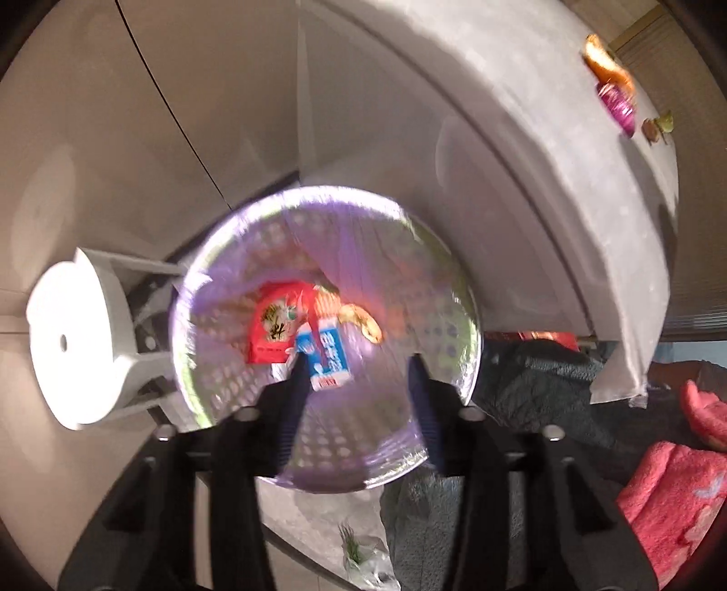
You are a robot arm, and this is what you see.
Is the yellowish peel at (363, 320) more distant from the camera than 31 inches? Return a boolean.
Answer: False
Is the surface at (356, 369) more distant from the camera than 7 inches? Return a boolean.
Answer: True
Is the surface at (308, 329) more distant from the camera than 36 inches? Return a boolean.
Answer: False
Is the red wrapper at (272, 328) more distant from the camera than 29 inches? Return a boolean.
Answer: False
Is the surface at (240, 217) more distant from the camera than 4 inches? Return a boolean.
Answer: True
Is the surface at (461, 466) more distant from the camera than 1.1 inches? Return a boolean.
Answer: True
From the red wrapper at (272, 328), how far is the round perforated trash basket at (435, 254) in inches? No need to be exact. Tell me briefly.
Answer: Around 9 inches, point to point.
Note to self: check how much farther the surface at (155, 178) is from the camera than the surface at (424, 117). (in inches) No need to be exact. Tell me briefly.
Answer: 8 inches farther.
